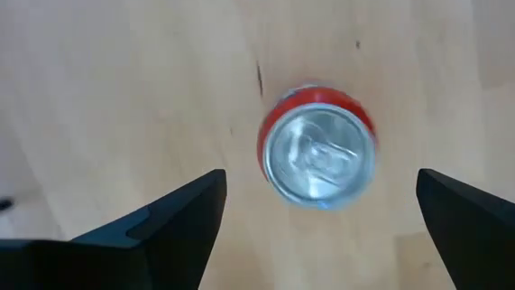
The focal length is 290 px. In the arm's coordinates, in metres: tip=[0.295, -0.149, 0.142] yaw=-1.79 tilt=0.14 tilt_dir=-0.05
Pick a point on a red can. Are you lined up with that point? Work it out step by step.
Red can: pixel (317, 145)
Where the gripper would land: (314, 156)
Error right in the image: about 0.001 m
Error up in the image: about 0.004 m
Image right, in the arm's axes = (cos(yaw), sin(yaw)) = (cos(-1.79), sin(-1.79)) = (-0.217, -0.976)
Image up, in the arm's axes = (-sin(yaw), cos(yaw)) = (0.976, -0.217)
Move = error right * image right + error up * image up = 0.001 * (-0.217, -0.976) + 0.004 * (0.976, -0.217) = (0.004, -0.002) m
Target = tip + move = (0.295, -0.149) + (0.004, -0.002) = (0.299, -0.151) m
Distance to move = sqrt(0.004^2 + (-0.002)^2) = 0.004 m
Lined up (within 0.02 m)? 0.004 < 0.02, so yes
